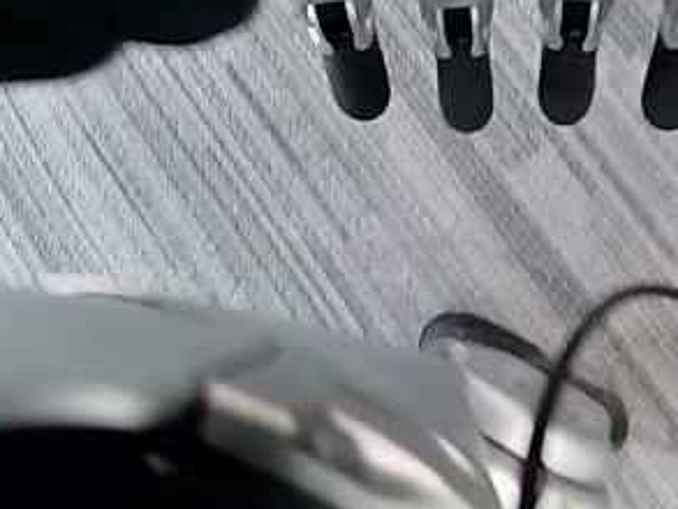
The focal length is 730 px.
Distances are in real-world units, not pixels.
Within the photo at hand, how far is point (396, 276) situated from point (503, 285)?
0.084m

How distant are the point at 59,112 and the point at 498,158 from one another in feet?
1.264

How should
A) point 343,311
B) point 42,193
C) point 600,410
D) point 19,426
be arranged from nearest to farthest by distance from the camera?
point 19,426
point 600,410
point 343,311
point 42,193

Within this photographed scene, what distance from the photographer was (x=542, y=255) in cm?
53.7

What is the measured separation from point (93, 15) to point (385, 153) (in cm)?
46.3

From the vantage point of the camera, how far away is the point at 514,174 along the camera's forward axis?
0.548 metres

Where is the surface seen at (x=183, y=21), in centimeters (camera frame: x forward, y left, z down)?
(13.1, 2.6, -4.0)

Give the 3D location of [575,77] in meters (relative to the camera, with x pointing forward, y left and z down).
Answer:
(0.231, -0.078, -0.058)

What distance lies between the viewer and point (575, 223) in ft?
1.743

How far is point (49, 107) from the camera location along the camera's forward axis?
680mm

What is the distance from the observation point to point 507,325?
54.3 centimetres

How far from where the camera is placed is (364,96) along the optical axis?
227 millimetres

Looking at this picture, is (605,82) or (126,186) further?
(126,186)

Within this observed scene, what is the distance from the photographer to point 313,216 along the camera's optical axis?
1.947 feet

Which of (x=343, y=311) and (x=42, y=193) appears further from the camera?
(x=42, y=193)

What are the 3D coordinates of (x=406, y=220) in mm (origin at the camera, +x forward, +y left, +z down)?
(571, -54, -26)

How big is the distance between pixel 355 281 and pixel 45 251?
0.896ft

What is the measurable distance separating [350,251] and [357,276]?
21 millimetres

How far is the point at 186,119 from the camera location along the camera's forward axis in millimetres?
637

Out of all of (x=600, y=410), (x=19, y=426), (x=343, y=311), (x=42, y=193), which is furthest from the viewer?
(x=42, y=193)

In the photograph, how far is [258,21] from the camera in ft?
2.045

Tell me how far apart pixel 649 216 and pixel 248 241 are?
1.040ft

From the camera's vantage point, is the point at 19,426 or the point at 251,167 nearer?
the point at 19,426
